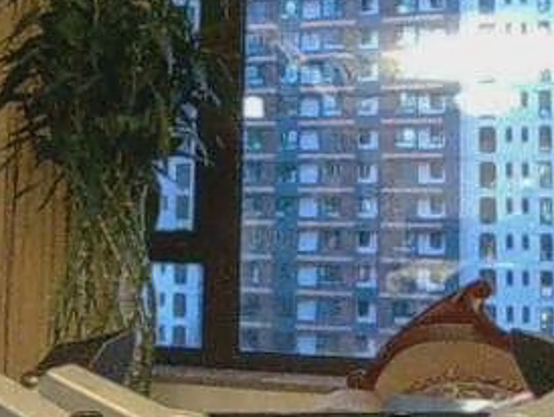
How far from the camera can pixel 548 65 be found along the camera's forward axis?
2.49 metres

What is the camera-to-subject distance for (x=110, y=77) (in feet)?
6.26

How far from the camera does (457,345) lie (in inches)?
76.53

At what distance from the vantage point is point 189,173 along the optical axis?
8.777 ft

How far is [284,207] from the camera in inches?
103.80

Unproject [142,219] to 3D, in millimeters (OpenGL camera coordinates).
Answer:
(-344, -26, -2051)

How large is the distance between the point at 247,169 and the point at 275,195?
12.9 cm

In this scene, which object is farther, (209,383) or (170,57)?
(209,383)

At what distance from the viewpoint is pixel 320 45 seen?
8.547ft

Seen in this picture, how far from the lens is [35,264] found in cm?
244.3

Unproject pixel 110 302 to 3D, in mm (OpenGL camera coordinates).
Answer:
(-423, -236, -2046)

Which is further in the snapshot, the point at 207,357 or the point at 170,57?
the point at 207,357

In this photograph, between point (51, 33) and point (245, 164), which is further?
point (245, 164)

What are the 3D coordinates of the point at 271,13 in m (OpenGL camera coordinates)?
(-0.018, 0.651, -2.627)

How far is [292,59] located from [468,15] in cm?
58.5

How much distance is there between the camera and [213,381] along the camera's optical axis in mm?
2618

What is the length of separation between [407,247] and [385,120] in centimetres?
41.7

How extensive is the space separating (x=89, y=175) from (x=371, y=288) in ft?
3.48

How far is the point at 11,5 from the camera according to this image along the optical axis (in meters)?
2.27

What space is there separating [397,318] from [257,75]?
912 millimetres

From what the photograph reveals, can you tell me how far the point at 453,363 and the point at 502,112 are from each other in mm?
945
